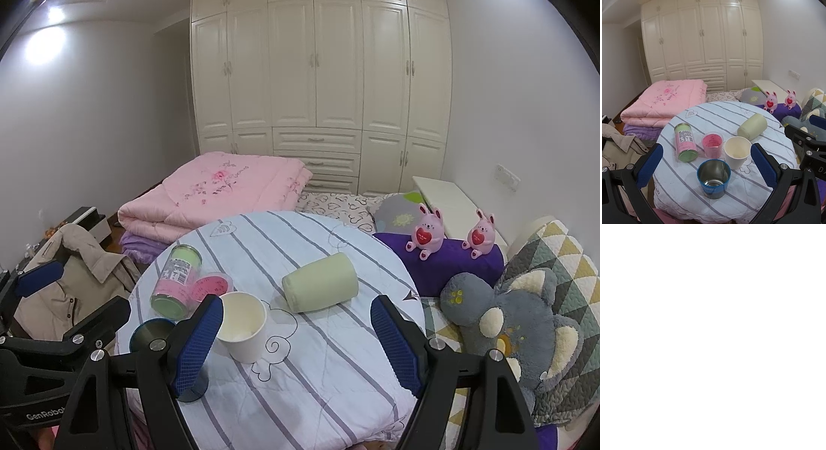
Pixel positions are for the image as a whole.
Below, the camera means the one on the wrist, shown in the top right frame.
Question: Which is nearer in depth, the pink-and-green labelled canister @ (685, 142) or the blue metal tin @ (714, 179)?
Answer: blue metal tin

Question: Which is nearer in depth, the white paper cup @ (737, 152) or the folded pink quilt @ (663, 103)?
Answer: white paper cup

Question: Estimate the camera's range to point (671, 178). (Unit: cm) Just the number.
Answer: 25.2

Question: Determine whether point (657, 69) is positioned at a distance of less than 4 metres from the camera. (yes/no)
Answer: Yes

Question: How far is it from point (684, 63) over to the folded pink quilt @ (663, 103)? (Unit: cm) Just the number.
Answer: 119.2

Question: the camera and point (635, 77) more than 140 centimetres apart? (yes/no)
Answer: Yes

